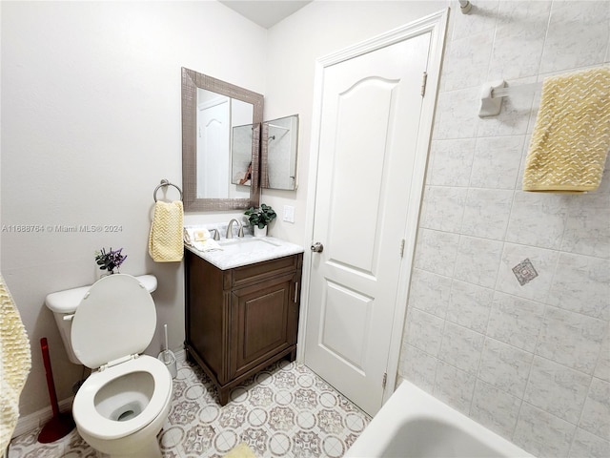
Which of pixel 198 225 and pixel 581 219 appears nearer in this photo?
pixel 581 219

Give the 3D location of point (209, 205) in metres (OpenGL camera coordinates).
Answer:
(-0.68, 0.16, -1.82)

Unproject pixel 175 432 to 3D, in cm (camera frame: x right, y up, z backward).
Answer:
(-69, -109, -138)

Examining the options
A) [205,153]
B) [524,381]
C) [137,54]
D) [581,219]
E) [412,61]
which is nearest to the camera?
[581,219]

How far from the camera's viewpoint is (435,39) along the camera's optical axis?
111 cm

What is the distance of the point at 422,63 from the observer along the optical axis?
116 cm

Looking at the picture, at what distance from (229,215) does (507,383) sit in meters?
1.81

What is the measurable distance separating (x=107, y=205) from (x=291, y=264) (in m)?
1.11

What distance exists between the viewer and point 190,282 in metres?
1.76

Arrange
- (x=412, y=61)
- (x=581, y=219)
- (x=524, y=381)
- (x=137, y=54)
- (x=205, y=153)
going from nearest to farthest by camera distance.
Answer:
(x=581, y=219)
(x=524, y=381)
(x=412, y=61)
(x=137, y=54)
(x=205, y=153)

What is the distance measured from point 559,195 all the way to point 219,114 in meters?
1.83

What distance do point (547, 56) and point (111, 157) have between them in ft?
6.40

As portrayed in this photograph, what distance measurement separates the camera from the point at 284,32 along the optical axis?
1800mm

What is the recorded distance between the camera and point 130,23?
1.37 metres

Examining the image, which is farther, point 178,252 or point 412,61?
point 178,252

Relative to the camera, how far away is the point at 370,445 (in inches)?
37.9

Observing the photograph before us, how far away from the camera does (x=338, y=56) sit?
1.47 meters

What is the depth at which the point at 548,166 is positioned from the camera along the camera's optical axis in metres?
0.79

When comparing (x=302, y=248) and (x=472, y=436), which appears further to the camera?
(x=302, y=248)

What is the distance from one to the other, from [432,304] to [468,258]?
0.92 feet

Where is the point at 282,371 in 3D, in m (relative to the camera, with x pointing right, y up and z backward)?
(-0.16, -1.02, -1.85)

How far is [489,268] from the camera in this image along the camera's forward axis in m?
1.03

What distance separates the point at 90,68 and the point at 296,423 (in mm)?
2165
